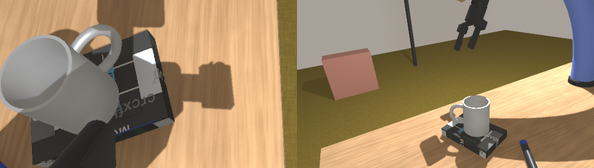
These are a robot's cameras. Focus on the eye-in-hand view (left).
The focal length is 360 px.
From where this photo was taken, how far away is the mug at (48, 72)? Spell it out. thirty-seven centimetres
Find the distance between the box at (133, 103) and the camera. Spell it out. thirty-six centimetres
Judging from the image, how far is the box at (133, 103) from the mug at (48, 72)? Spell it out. nine centimetres
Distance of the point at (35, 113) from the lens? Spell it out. thirty centimetres
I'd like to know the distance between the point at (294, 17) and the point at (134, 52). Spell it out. ninety-seven centimetres
